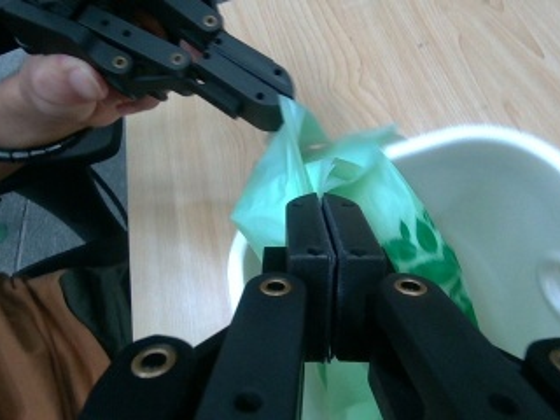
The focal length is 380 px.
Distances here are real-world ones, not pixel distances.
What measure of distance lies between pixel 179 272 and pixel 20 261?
107.1 centimetres

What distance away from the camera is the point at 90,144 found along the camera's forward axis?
38.5 cm

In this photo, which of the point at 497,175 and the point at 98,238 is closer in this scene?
the point at 497,175

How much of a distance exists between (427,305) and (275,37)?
41.4cm

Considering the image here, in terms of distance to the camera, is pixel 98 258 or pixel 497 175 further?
pixel 98 258

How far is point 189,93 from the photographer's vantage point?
0.534 feet

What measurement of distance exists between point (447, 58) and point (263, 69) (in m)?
0.279

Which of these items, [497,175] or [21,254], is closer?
[497,175]

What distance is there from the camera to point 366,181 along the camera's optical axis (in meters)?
0.117

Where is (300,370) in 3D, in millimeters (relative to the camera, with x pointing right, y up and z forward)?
(3, -23, 54)

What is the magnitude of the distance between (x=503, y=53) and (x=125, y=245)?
467 millimetres

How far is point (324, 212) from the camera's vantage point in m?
0.103

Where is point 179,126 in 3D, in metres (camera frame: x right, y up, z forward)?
(-0.103, 0.085, 0.390)

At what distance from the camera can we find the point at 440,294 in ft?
0.227

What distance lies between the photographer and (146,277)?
319 millimetres

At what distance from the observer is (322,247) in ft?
0.270

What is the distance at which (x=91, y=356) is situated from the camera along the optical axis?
1.058 ft
